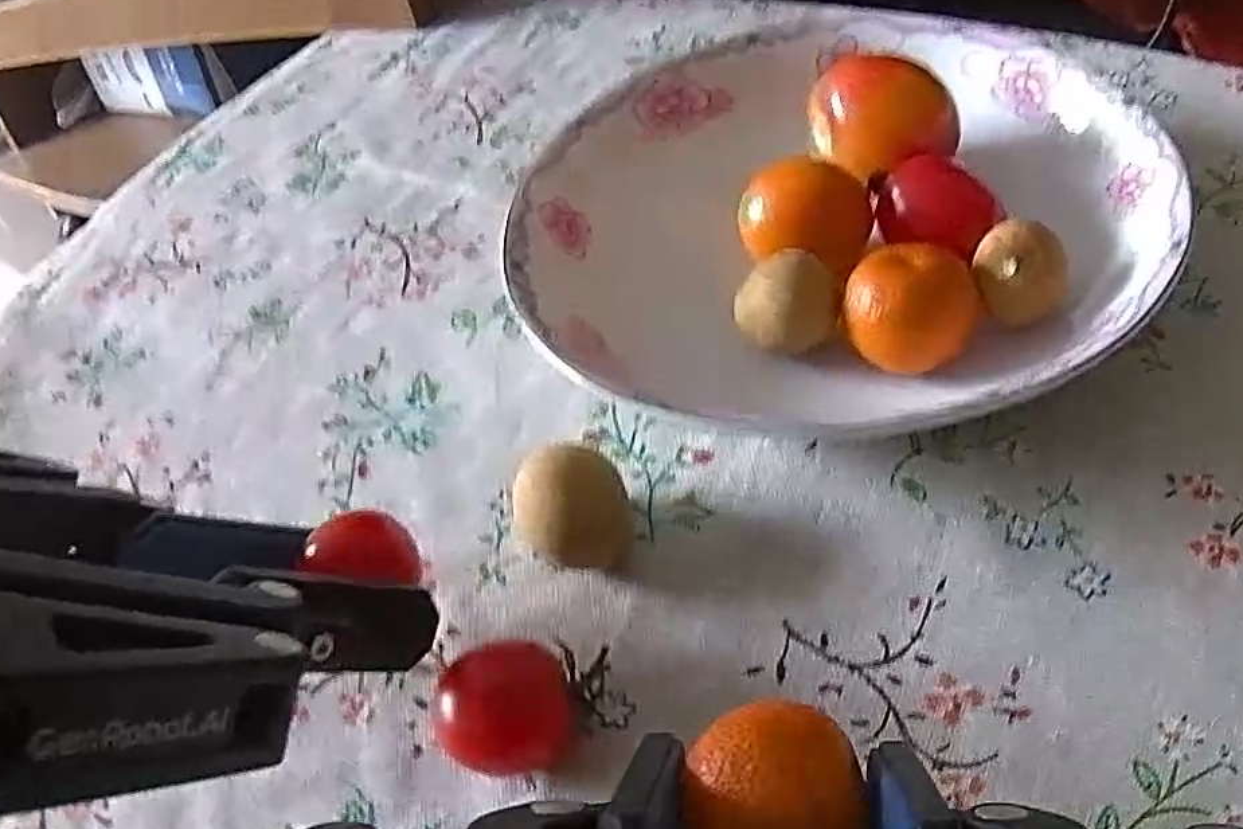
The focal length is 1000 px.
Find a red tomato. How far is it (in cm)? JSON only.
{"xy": [504, 715], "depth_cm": 18.4}
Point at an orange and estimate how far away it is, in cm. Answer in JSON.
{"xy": [773, 794], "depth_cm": 12.4}
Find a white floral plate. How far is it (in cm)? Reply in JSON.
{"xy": [624, 254], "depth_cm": 27.1}
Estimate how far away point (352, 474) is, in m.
0.251
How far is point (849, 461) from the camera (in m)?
0.232
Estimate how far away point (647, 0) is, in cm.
39.4
